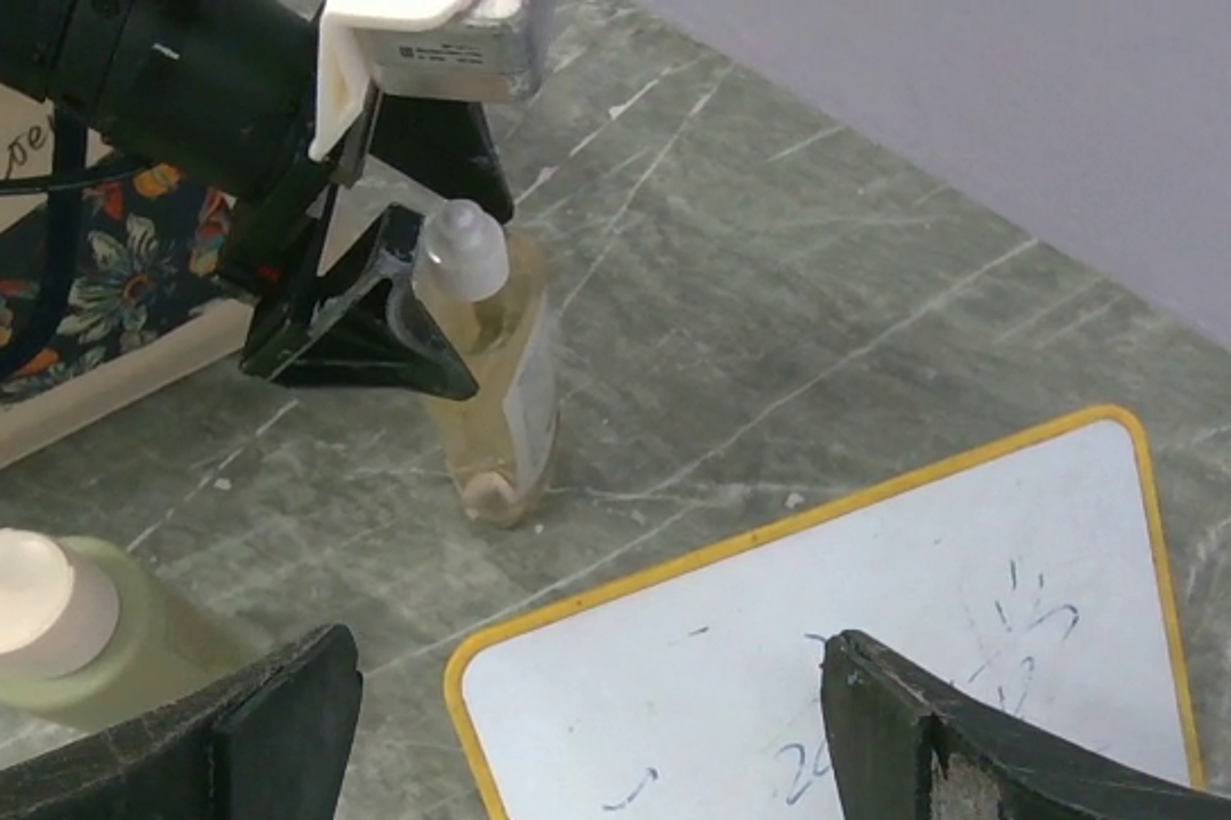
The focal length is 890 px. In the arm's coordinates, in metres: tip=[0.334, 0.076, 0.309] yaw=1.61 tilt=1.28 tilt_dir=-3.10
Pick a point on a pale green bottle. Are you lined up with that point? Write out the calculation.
Pale green bottle: pixel (66, 628)
Going straight down, the gripper lands at: (609, 790)
Error right in the image ≈ -0.189 m
Error up in the image ≈ 0.045 m
Image right, in the arm's axes = (cos(yaw), sin(yaw)) = (cos(1.61), sin(1.61)) = (-0.039, 0.999)
Image up, in the arm's axes = (-sin(yaw), cos(yaw)) = (-0.999, -0.039)
Move = error right × image right + error up × image up = -0.189 × (-0.039, 0.999) + 0.045 × (-0.999, -0.039) = (-0.038, -0.191) m
New position = tip + move = (0.334, 0.076) + (-0.038, -0.191) = (0.296, -0.115) m
Length of the move = √((-0.038)² + (-0.191)²) = 0.195 m
Lined up (within 0.02 m)? 0.195 ≥ 0.02, so no
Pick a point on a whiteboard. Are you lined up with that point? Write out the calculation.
Whiteboard: pixel (640, 723)
Going straight down, the gripper lands at: (609, 790)
Error right in the image ≈ 0.012 m
Error up in the image ≈ 0.023 m
Image right, in the arm's axes = (cos(yaw), sin(yaw)) = (cos(1.61), sin(1.61)) = (-0.039, 0.999)
Image up, in the arm's axes = (-sin(yaw), cos(yaw)) = (-0.999, -0.039)
Move = error right × image right + error up × image up = 0.012 × (-0.039, 0.999) + 0.023 × (-0.999, -0.039) = (-0.023, 0.011) m
New position = tip + move = (0.334, 0.076) + (-0.023, 0.011) = (0.311, 0.087) m
Length of the move = √((-0.023)² + 0.011²) = 0.025 m
Lined up (within 0.02 m)? 0.025 ≥ 0.02, so no
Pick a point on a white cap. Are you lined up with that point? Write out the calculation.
White cap: pixel (21, 601)
Going straight down, the gripper lands at: (609, 790)
Error right in the image ≈ -0.202 m
Error up in the image ≈ 0.053 m
Image right, in the arm's axes = (cos(yaw), sin(yaw)) = (cos(1.61), sin(1.61)) = (-0.039, 0.999)
Image up, in the arm's axes = (-sin(yaw), cos(yaw)) = (-0.999, -0.039)
Move = error right × image right + error up × image up = -0.202 × (-0.039, 0.999) + 0.053 × (-0.999, -0.039) = (-0.045, -0.204) m
New position = tip + move = (0.334, 0.076) + (-0.045, -0.204) = (0.289, -0.128) m
Length of the move = √((-0.045)² + (-0.204)²) = 0.209 m
Lined up (within 0.02 m)? 0.209 ≥ 0.02, so no
